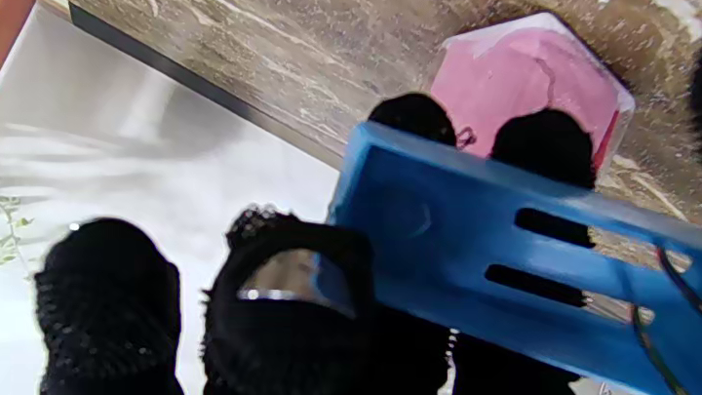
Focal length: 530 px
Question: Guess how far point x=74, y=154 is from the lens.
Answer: 0.546 meters

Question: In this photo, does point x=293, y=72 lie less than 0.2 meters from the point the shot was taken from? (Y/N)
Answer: N

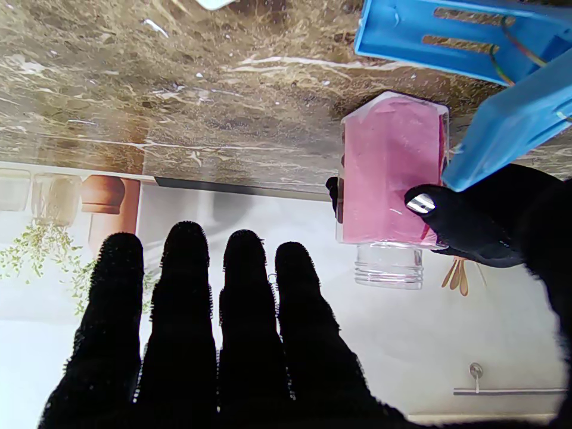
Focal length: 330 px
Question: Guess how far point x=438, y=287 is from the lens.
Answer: 0.731 meters

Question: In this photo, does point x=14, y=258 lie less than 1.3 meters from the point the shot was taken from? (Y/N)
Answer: Y

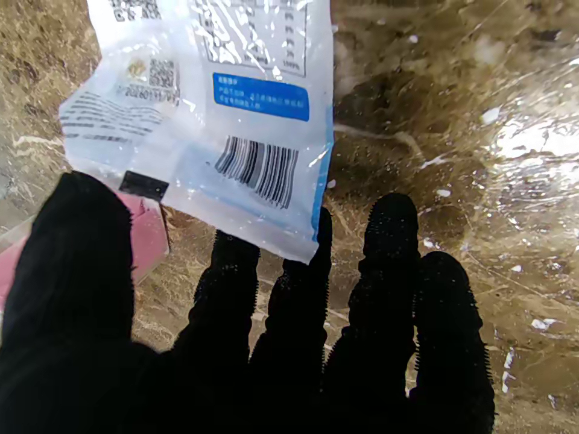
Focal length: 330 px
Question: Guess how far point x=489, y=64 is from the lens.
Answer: 0.107 meters

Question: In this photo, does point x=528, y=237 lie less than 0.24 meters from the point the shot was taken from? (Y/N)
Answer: Y

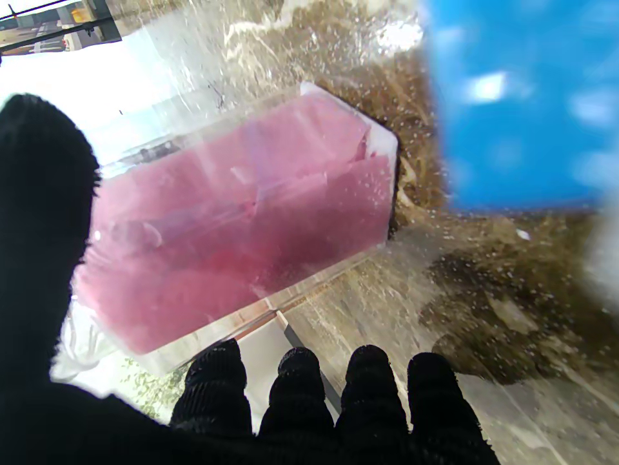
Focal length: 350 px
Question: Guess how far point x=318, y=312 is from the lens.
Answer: 0.306 meters

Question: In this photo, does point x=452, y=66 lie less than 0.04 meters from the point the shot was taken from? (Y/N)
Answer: N

